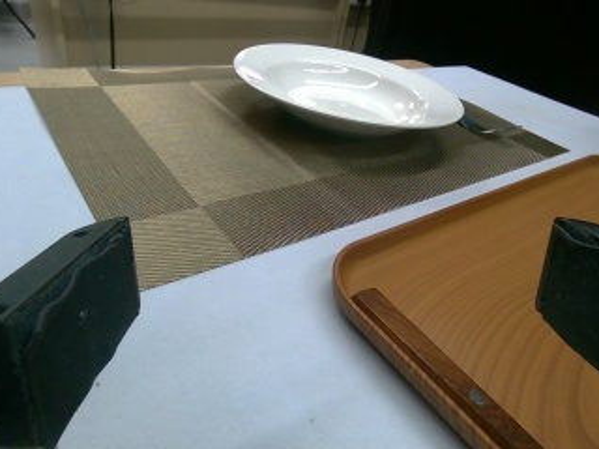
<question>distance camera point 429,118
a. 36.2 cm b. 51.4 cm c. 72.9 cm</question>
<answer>a.</answer>
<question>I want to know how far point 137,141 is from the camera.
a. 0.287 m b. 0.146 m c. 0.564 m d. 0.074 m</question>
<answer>a.</answer>
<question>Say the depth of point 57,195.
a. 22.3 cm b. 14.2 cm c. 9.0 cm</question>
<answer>a.</answer>
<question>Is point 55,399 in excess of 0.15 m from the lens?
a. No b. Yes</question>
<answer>a.</answer>
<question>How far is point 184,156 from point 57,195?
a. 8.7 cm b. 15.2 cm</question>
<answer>a.</answer>
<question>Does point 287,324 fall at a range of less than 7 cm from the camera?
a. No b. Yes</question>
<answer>a.</answer>
